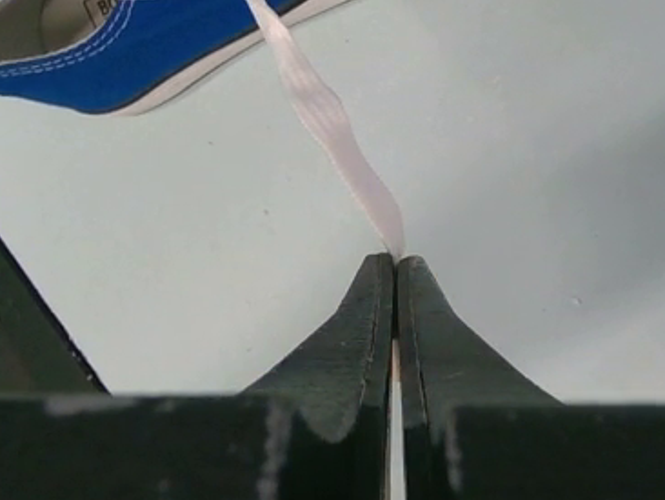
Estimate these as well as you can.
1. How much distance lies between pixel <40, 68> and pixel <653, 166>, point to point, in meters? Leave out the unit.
0.219
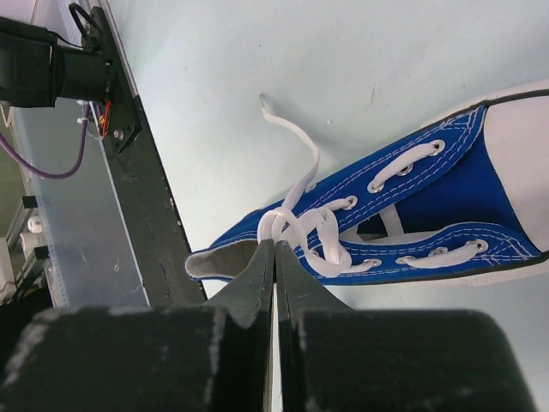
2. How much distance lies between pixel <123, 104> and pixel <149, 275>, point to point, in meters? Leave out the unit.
0.223
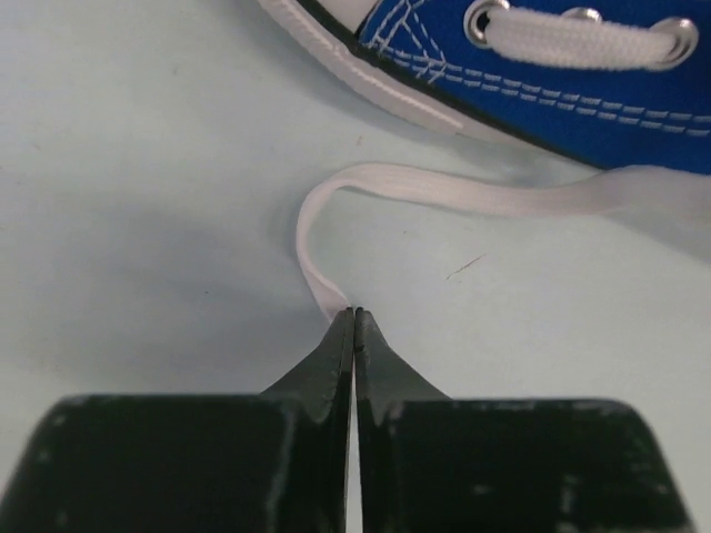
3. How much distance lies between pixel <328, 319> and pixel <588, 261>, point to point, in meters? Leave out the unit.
0.091
